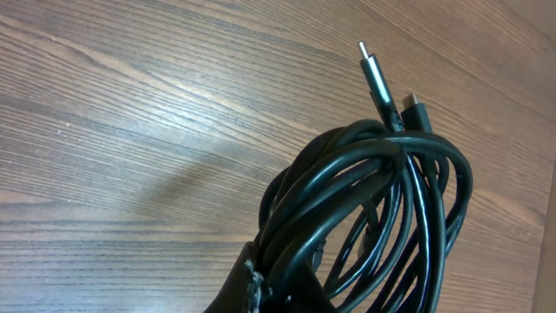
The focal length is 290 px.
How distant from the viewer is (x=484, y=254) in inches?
22.05

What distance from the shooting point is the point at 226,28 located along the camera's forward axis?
36.7 centimetres

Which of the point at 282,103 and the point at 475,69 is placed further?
the point at 475,69

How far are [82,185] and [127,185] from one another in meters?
0.044

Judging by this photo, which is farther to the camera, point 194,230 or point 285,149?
point 285,149

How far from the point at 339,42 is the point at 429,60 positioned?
185 millimetres

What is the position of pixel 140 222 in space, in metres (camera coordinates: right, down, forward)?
(-0.158, 0.076, 0.331)

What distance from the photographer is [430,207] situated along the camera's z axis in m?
0.123

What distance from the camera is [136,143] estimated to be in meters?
0.329

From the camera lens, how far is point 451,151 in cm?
10.9

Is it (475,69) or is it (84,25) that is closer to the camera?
(84,25)

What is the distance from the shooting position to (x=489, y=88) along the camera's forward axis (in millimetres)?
562

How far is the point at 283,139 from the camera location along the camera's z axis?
397mm

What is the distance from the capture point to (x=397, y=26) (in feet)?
1.551

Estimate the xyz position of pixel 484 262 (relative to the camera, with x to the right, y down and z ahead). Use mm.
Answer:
(404, 208, 560)

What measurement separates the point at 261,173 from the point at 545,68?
0.700 meters

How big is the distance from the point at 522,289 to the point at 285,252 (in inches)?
30.98
